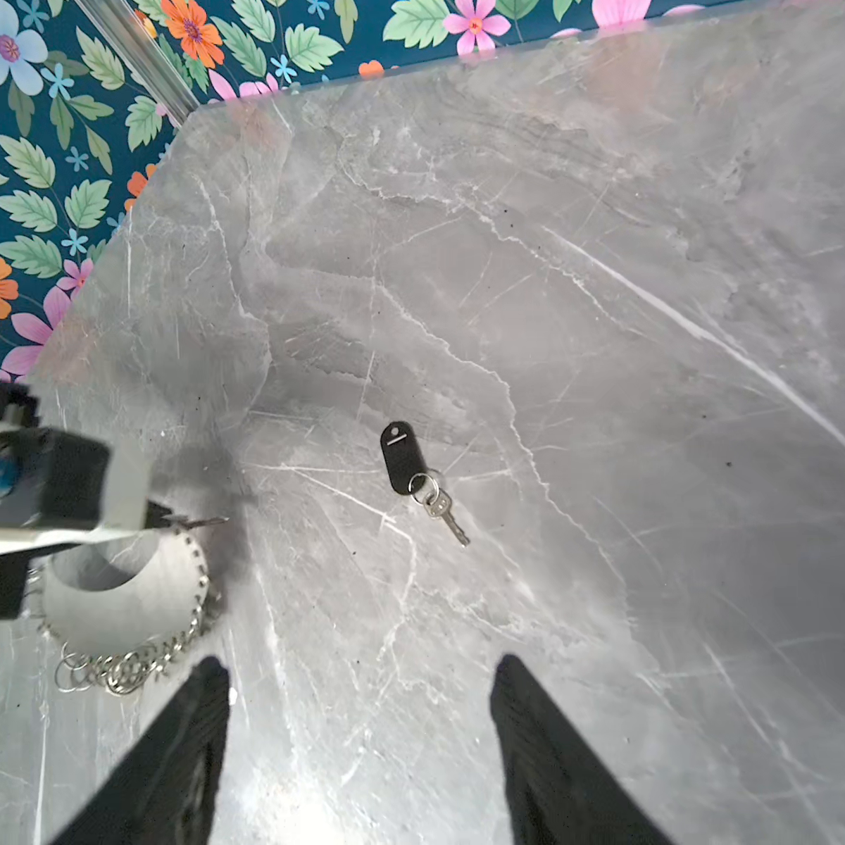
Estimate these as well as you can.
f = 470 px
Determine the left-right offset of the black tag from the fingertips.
About 1.3 inches right.
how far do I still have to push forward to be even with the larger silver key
6.3 inches or so.
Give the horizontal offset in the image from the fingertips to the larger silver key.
2.0 inches right, approximately.
